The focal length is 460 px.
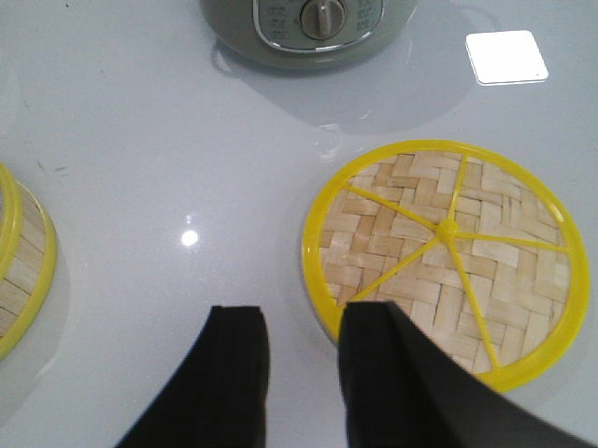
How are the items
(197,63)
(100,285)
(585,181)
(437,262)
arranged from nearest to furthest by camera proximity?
(437,262)
(100,285)
(585,181)
(197,63)

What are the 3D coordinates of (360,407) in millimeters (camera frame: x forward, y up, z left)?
(81, -34, -11)

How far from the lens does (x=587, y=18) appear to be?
53.0 centimetres

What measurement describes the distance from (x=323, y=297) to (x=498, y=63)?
0.334 metres

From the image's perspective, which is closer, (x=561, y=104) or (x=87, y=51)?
(x=561, y=104)

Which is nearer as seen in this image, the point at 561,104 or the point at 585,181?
the point at 585,181

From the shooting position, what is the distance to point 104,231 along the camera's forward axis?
41.7 cm

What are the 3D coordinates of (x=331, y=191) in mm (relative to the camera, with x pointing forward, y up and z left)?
(401, 19, -31)

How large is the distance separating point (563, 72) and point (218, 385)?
0.533 meters

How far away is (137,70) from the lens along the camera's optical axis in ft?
1.723

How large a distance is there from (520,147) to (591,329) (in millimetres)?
176

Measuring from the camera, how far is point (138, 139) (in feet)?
1.546

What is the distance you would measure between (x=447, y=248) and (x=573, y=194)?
0.506 feet

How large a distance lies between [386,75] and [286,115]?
12.0 cm

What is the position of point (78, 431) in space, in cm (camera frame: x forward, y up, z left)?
(33.2, -15.6, 15.6)

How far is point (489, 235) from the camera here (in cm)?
35.3

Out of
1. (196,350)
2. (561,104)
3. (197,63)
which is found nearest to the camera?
(196,350)

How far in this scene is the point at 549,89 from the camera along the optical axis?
477mm

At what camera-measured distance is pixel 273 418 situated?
12.98 inches

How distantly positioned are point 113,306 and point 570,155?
0.430 m

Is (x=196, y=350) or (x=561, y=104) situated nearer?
(x=196, y=350)

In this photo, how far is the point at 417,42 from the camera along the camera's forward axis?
20.65 inches

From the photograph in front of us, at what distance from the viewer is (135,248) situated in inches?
15.98
